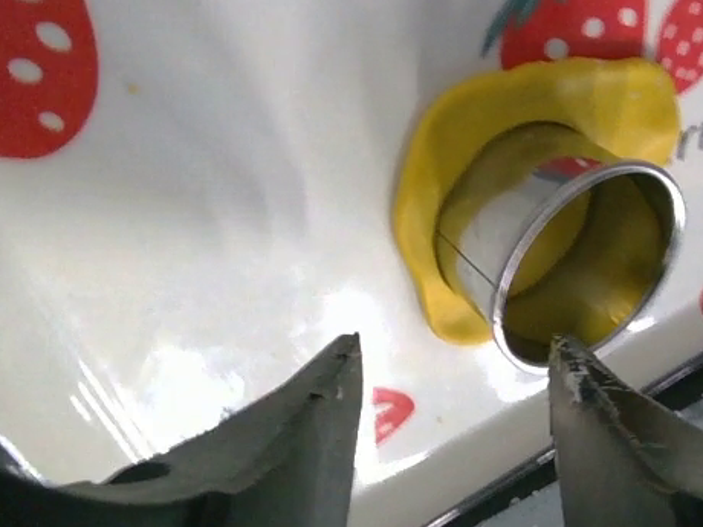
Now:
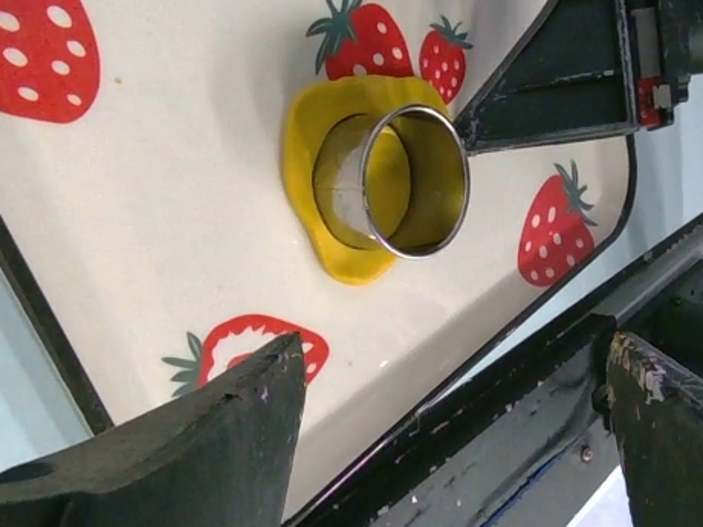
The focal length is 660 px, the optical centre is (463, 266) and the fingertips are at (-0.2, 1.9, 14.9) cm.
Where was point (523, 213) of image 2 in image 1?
out of view
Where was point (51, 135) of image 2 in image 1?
[9, 179]
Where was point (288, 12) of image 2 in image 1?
out of view
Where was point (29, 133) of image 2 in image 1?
out of view
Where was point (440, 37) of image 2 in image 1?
out of view
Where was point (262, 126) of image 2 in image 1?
[372, 145]
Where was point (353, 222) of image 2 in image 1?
[476, 306]
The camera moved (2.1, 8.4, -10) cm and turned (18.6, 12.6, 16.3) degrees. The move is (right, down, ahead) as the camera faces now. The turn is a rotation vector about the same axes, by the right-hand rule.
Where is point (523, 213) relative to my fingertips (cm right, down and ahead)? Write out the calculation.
In image 1: out of view, so can't triangulate
Estimated depth ≈ 38.0 cm
Right of the camera = (x - centre x) · depth / focal length = (523 - 463) · 38.0 / 660 = 3.5 cm
Down from the camera = (y - centre y) · depth / focal length = (213 - 266) · 38.0 / 660 = -3.1 cm
From the fingertips = (right, down, depth) - fingertips = (3.5, -3.1, 38.0) - (-0.2, 1.9, 14.9) = (3.7, -5.0, 23.1) cm
If I closed now, would that point be between the fingertips? no
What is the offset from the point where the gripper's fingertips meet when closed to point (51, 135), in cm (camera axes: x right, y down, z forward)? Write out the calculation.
In image 1: (9, 179)
Lens distortion: small
Corrected for the turn = (9, 179) rotated by (-18.6, -12.6, -16.3) degrees = (-252, 591)
Shift in y = 591 - 135 = 456 px
Pixels from centre = 591 - 266 = 325 px
Depth = (focal length · move down - pixels from centre · move ahead) / shift = (660 · 8.4 - 325 · (-10)) / 456 = (5544 - (-3250)) / 456 = 8794 / 456 = 19.3 cm
Right of the camera ≈ -12.2 cm
Down from the camera ≈ -3.9 cm
From the fingertips = (right, down, depth) - fingertips = (-12.2, -3.9, 19.3) - (-0.2, 1.9, 14.9) = (-12.0, -5.8, 4.4) cm
If I closed now, would that point be between the fingertips? no
